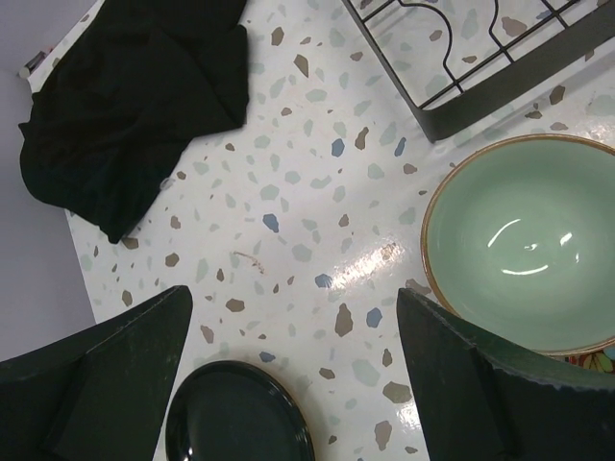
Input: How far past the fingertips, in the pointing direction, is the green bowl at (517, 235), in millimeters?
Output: 77 mm
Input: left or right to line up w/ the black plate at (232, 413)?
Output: Left
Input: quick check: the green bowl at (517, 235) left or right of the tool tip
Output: Right
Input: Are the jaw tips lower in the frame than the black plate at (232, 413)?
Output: No
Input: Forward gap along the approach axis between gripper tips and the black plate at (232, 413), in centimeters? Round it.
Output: 2 cm
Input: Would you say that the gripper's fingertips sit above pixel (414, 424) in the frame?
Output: Yes
